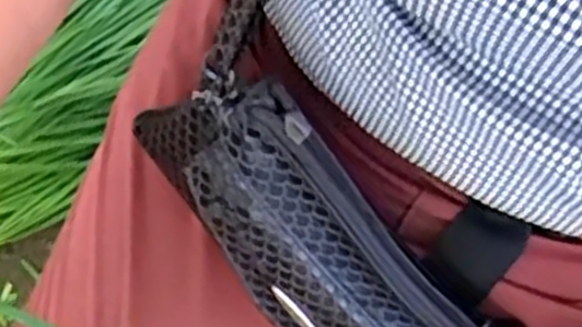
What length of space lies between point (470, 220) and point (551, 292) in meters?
0.051

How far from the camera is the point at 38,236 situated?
85.5 centimetres

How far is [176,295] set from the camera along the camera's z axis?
1.333ft

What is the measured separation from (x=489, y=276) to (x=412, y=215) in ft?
0.138

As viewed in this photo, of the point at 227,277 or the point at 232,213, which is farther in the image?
the point at 227,277

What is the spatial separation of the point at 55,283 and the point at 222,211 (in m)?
0.131

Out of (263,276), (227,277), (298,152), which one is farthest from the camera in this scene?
(227,277)

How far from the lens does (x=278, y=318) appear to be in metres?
0.374

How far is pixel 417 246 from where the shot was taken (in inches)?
15.15

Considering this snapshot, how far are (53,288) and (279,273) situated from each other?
0.139m

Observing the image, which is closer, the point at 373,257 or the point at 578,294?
the point at 373,257

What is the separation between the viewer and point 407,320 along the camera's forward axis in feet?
1.192

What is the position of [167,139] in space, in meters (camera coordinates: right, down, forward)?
(-0.052, -0.010, 0.367)

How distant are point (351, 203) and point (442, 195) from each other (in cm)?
5.7

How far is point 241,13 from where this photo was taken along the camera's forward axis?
298 millimetres

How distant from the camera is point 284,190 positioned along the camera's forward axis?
0.332 meters

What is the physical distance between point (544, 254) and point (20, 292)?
606 millimetres

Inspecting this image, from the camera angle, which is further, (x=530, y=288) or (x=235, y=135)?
(x=530, y=288)

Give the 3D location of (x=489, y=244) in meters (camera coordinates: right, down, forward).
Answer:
(0.084, 0.034, 0.365)

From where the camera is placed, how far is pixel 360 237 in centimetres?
33.8

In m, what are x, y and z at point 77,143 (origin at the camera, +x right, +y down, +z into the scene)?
(-0.210, -0.019, 0.855)

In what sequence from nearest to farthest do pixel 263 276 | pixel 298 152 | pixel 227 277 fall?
pixel 298 152
pixel 263 276
pixel 227 277

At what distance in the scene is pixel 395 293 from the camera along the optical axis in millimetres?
350
